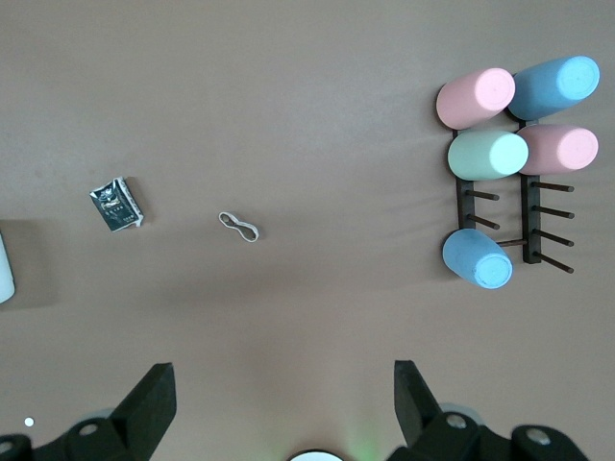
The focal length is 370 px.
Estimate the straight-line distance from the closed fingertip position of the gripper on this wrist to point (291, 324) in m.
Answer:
0.507

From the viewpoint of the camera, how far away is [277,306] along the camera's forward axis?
654mm

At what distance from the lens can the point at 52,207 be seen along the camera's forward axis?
2.050ft

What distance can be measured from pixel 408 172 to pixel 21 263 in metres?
0.683

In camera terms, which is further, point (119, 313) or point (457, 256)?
point (119, 313)

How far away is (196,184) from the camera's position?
61.5 centimetres

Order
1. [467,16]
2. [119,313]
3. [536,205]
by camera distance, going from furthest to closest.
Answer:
[119,313] → [536,205] → [467,16]

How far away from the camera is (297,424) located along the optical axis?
0.698 m

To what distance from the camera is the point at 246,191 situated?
0.616 m

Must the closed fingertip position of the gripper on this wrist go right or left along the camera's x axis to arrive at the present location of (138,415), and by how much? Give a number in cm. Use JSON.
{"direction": "left", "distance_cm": 4.4}

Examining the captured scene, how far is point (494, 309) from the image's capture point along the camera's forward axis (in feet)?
2.134

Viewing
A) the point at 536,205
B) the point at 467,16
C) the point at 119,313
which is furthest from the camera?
the point at 119,313

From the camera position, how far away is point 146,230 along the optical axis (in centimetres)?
63.1

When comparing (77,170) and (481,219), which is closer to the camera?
(481,219)

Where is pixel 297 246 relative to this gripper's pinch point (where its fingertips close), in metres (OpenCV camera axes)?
(-0.010, -0.035, 0.469)

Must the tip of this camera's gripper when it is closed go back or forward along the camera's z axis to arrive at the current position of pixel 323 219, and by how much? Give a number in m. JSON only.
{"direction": "forward", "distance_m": 0.460}

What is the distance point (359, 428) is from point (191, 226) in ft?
1.599

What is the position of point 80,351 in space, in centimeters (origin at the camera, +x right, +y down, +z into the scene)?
(-42.0, 22.0, 67.4)

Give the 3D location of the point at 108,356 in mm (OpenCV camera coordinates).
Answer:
(-370, 229, 675)

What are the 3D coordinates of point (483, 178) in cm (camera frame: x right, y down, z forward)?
(25.2, -7.8, 53.6)

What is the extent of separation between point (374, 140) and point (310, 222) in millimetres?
168

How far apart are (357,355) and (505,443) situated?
594 millimetres

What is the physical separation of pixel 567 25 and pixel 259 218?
55.9 centimetres

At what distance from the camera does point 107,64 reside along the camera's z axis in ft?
1.905

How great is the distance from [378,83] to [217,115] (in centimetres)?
25.9

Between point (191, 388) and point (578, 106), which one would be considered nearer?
point (578, 106)

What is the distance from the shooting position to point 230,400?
689 mm
